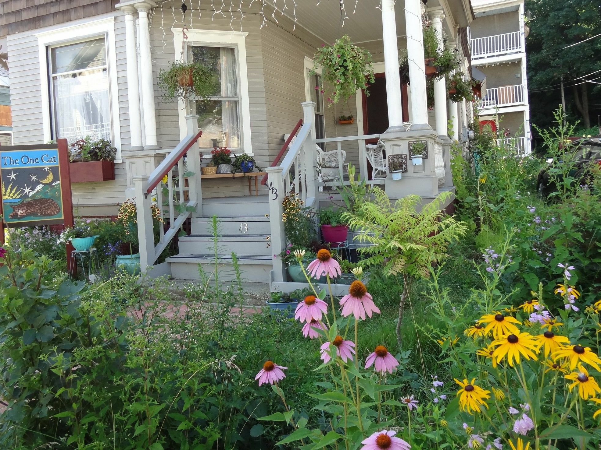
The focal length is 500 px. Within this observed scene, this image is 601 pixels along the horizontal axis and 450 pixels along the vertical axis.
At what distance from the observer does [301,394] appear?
238 cm

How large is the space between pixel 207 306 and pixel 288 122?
6281mm

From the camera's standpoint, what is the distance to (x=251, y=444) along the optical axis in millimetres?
2096

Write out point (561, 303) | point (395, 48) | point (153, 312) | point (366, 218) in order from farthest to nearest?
point (395, 48) > point (366, 218) > point (561, 303) > point (153, 312)

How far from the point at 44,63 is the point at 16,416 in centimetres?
800

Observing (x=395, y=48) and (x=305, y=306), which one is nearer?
(x=305, y=306)

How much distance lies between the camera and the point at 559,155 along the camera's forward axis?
15.3ft

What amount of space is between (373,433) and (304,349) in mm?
1665

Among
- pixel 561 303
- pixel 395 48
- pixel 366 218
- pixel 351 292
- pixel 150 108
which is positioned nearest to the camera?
pixel 351 292

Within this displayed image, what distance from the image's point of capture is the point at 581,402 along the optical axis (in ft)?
4.76

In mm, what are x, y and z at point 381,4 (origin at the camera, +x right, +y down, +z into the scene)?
(1012, -2763, 6203)

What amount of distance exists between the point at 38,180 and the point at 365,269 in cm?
393

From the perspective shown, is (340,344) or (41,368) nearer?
(340,344)

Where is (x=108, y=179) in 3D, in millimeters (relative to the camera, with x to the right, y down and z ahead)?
(-2967, -700, 7661)

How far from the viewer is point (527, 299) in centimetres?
312

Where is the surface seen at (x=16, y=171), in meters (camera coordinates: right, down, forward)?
(-3.29, -0.62, 5.73)

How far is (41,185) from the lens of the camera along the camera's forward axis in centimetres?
575

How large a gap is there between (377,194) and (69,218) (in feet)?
12.4

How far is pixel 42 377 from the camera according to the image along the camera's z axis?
1.82 m

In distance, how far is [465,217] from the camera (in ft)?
21.1

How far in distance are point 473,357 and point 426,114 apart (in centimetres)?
385

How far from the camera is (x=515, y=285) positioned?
3068 millimetres

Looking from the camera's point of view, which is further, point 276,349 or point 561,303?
point 561,303
